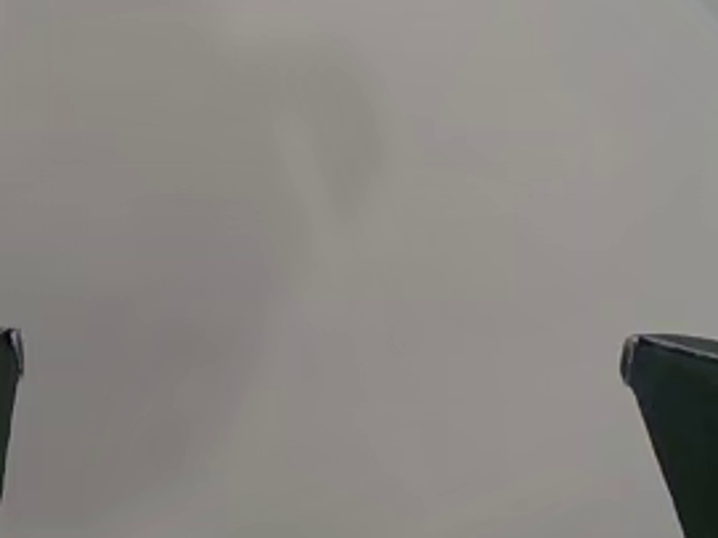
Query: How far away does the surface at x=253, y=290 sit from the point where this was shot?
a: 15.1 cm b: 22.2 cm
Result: b
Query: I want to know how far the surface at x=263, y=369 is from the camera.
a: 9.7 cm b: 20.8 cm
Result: b
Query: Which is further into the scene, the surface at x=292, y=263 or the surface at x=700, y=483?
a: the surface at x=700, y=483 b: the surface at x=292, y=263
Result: b
